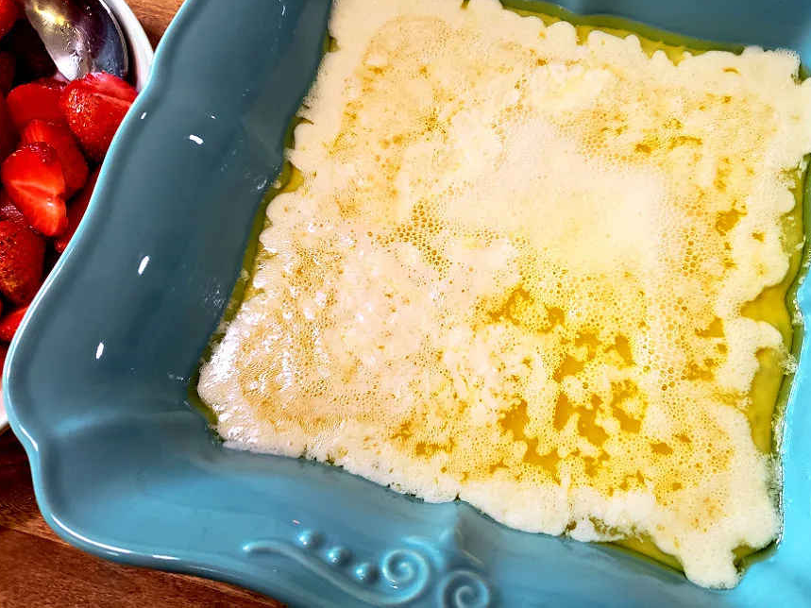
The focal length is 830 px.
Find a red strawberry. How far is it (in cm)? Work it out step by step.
Position in the image: (37, 187)
Opposite edges: (23, 145), (55, 236)
Apparent size = sqrt((55 - 23)^2 + (236 - 145)^2) = 96 px
Physical size: about 3.4 cm
Distance from the camera = focal length * physical size / apparent size = 830 * 3.4 / 96 = 29.4 cm
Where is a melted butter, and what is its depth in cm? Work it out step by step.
Position in the image: (535, 308)
Opposite edges: (261, 242), (781, 369)
Apparent size = sqrt((781 - 261)^2 + (369 - 242)^2) = 535 px
Physical size: about 18.8 cm
Distance from the camera = focal length * physical size / apparent size = 830 * 18.8 / 535 = 29.2 cm
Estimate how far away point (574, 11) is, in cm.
31.0
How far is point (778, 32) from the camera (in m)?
0.299
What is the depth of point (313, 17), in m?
0.306
